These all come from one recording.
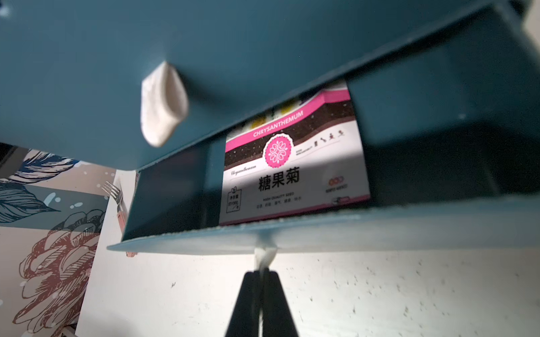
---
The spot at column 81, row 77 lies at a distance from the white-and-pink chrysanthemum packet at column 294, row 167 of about 108 mm.
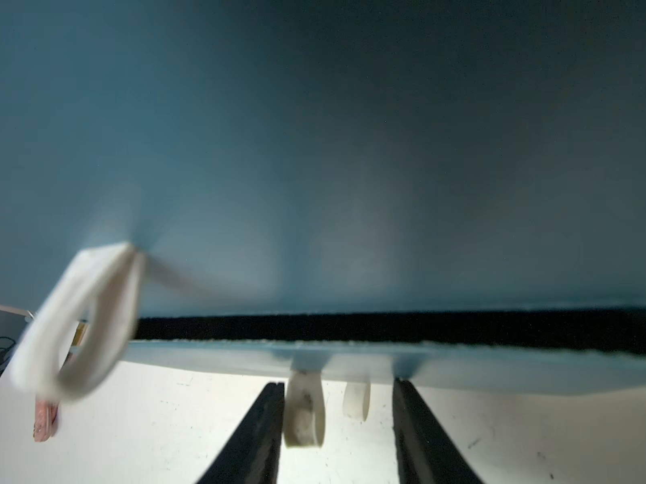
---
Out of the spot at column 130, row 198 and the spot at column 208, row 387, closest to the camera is the spot at column 130, row 198.
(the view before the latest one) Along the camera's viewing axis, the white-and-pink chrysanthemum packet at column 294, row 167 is 140 mm out.
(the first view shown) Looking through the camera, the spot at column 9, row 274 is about 451 mm away.
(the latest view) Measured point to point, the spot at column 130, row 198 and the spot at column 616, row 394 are 232 mm apart.
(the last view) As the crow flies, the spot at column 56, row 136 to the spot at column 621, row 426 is 241 mm.
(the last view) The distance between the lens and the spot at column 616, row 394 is 142 mm.
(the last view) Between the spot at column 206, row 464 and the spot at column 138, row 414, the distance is 101 mm.
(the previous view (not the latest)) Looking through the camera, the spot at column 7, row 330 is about 444 mm away.
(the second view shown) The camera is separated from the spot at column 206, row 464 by 220 mm.
